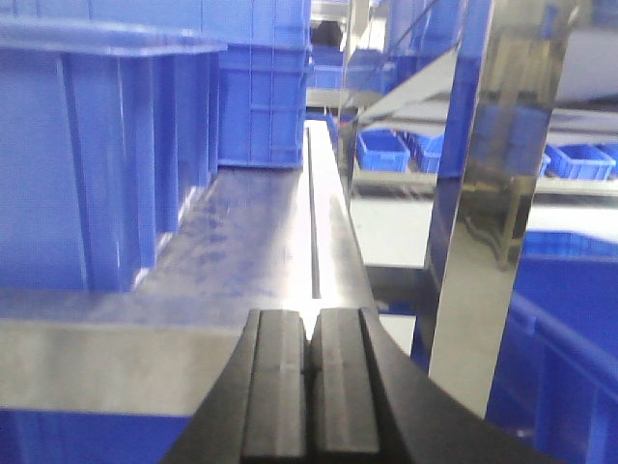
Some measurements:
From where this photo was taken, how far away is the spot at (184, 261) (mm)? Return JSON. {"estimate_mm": 380}
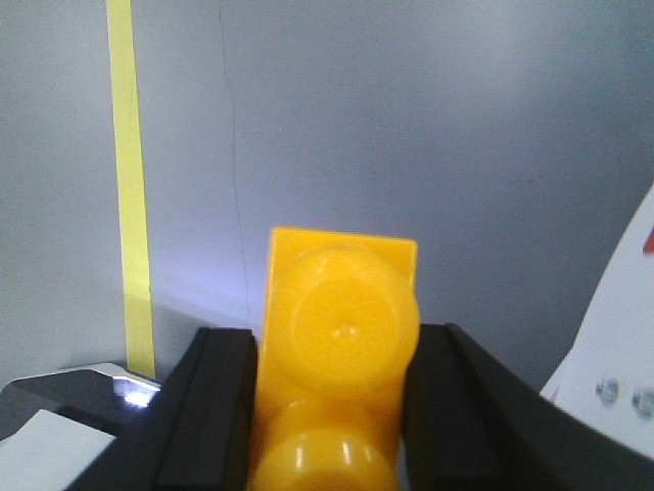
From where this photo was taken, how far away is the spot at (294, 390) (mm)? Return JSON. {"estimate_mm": 104}
